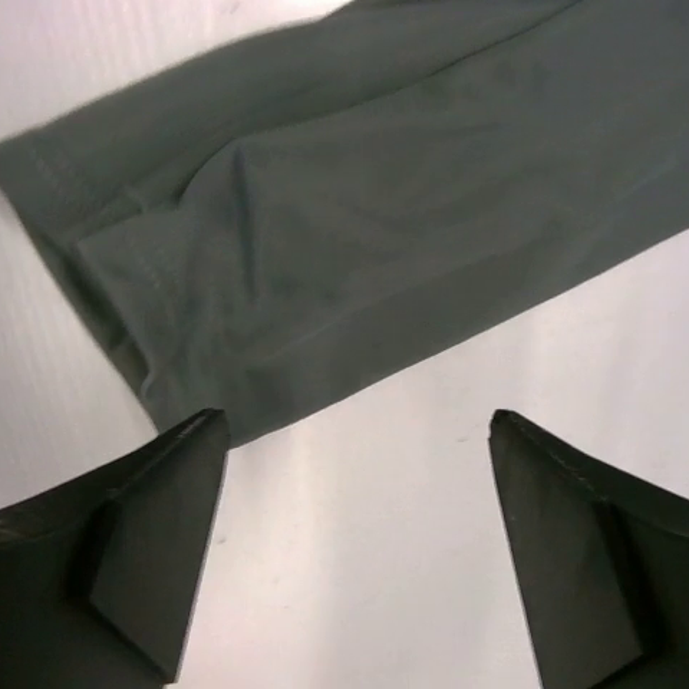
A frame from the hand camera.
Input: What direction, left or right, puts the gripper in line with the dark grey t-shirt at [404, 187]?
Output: Right
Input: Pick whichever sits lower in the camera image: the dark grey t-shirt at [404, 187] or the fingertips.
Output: The fingertips
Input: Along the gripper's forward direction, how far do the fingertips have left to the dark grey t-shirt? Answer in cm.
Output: 11.5 centimetres
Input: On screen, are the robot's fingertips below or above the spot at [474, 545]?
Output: Above
